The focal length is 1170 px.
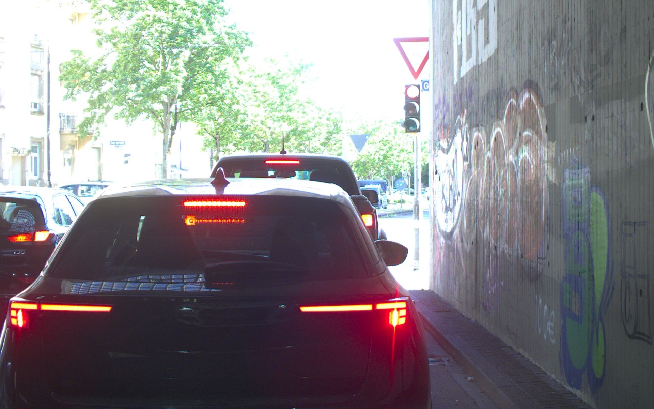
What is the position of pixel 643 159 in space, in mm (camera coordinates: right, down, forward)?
(1767, -226, 6475)

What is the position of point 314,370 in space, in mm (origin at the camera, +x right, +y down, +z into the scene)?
(-38, 629, 4337)

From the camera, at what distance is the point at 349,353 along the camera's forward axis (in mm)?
4383

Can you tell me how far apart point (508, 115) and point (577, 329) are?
310 cm

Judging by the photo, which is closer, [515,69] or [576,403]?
[576,403]

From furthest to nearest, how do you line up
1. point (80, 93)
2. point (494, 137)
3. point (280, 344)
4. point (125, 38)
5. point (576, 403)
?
point (125, 38)
point (80, 93)
point (494, 137)
point (576, 403)
point (280, 344)

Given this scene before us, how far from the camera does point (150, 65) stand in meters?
60.0

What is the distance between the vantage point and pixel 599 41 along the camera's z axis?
24.2 feet

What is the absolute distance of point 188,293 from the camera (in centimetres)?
441

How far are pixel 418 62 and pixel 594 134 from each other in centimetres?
1222

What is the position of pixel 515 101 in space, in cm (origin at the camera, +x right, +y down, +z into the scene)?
(168, -86, 1028)

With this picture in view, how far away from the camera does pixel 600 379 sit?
731 cm

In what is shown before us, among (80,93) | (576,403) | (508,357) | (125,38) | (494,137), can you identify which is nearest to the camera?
(576,403)

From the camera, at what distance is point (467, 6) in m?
13.2

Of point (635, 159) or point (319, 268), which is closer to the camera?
point (319, 268)

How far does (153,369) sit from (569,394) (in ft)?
14.4

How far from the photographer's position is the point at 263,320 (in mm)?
4344

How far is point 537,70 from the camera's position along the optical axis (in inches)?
367

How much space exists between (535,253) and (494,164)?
83.7 inches

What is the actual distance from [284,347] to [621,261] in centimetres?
327

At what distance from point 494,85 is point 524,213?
199cm

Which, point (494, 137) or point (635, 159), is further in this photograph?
point (494, 137)

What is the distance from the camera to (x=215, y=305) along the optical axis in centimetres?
433
